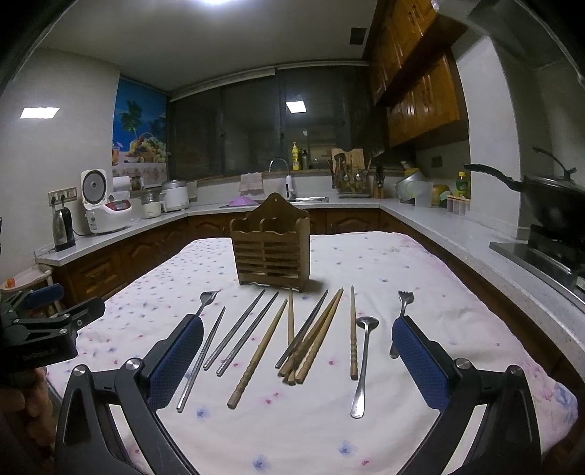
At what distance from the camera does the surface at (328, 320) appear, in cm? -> 33.1 centimetres
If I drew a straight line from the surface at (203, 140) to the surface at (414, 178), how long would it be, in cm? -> 213.6 centimetres
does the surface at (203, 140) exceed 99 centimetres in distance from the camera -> Yes
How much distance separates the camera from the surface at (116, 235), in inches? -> 37.7 inches
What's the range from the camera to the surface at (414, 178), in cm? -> 129.7 centimetres
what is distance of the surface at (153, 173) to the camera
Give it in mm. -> 1970 millimetres
